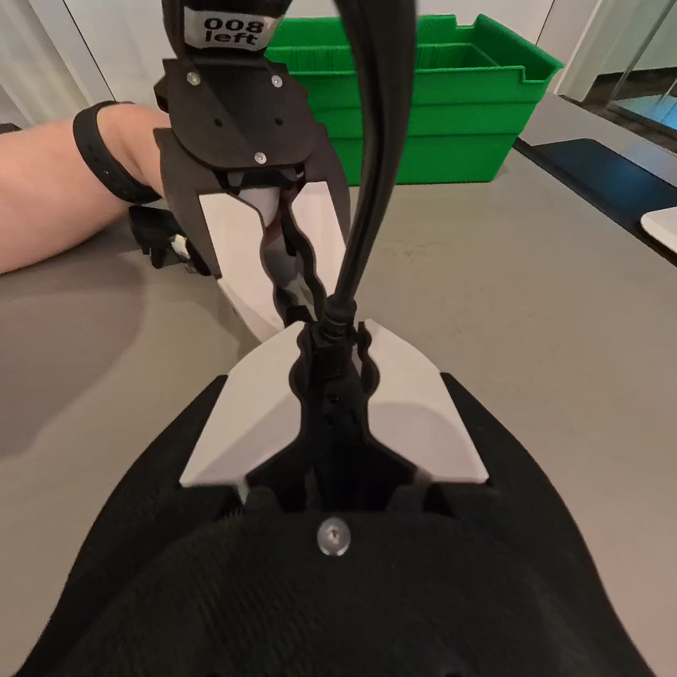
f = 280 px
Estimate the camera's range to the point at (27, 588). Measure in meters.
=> 0.133 meters
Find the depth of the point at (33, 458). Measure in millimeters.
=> 165 millimeters
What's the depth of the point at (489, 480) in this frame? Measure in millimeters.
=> 63 millimeters
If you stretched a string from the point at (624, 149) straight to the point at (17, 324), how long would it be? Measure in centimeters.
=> 68.6 centimeters
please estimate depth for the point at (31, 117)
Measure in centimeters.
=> 171.9 centimeters
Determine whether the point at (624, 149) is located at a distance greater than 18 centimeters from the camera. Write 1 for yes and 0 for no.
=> 1
